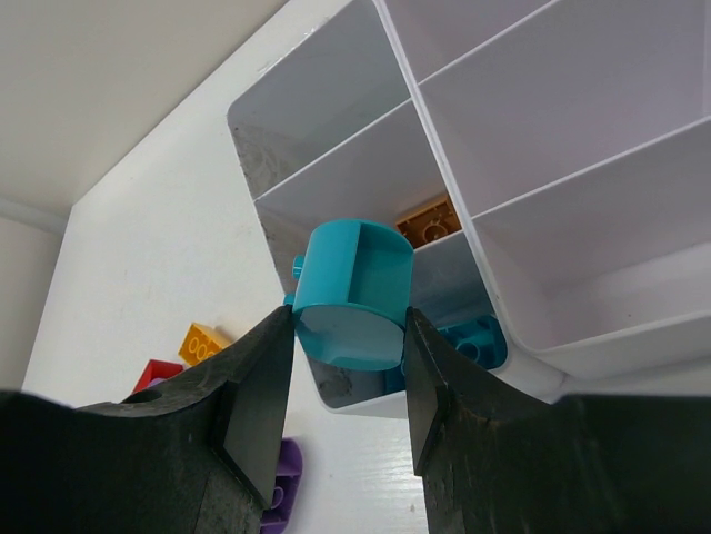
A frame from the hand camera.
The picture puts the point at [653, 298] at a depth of 7.5 inches.
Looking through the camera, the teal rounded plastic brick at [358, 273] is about 5.4 inches away.
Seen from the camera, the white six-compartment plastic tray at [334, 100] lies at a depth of 8.7 inches.
